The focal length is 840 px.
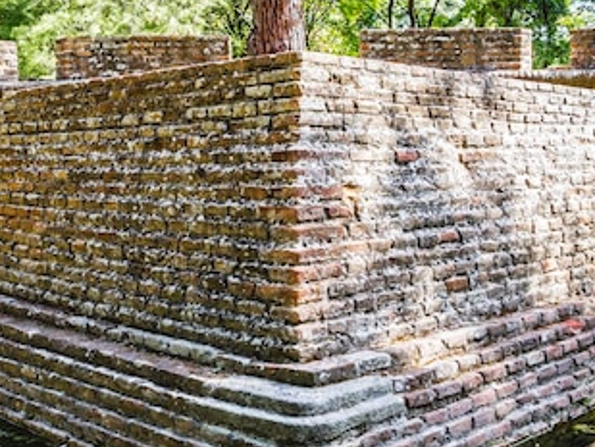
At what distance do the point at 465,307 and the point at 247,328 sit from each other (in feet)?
4.24

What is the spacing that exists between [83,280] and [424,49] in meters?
5.45

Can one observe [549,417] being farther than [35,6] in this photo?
No

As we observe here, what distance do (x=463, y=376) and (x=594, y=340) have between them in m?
1.38

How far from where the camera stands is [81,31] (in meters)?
13.9

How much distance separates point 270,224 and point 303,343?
1.85ft

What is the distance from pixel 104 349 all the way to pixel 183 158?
1100mm

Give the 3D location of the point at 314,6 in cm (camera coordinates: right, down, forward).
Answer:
(44, -547, 2128)

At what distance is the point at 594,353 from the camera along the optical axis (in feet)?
16.6

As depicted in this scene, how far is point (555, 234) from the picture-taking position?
5.32 metres

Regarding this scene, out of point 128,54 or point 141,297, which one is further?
point 128,54

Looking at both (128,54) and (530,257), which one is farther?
(128,54)

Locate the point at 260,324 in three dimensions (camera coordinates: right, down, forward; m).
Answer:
(-0.17, 0.46, 3.82)

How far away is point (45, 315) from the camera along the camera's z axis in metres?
5.16

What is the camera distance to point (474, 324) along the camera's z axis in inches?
176

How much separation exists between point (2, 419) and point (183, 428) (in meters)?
1.70

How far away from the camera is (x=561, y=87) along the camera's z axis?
5987 mm

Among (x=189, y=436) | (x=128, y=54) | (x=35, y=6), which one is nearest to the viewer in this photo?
(x=189, y=436)

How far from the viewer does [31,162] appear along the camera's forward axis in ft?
19.0

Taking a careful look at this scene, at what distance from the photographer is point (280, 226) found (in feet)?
12.3

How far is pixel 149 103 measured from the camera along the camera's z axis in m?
4.77

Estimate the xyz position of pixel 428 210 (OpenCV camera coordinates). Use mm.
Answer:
(693, -66, 4431)

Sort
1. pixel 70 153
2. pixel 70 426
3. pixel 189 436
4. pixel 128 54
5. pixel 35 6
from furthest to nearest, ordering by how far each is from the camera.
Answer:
pixel 35 6 → pixel 128 54 → pixel 70 153 → pixel 70 426 → pixel 189 436
